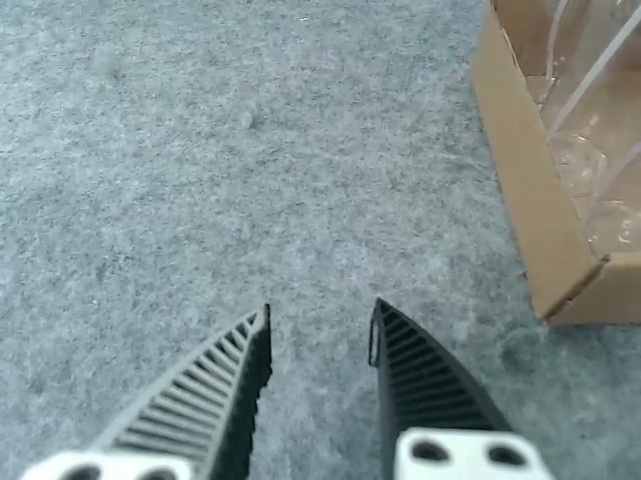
Comparing how far pixel (541,315) and pixel (174,193) are from the camera, the farther is pixel (174,193).
Of pixel (443,403) and pixel (508,290), the lower depth value goes to pixel (443,403).
Pixel (529,111) sits 181 millimetres from the camera.
Pixel (353,72) has a depth from the camera of 275 millimetres.
Pixel (462,212) is at a depth of 217 millimetres.
The distance of pixel (541,315) from pixel (462,212) is about 60 millimetres.
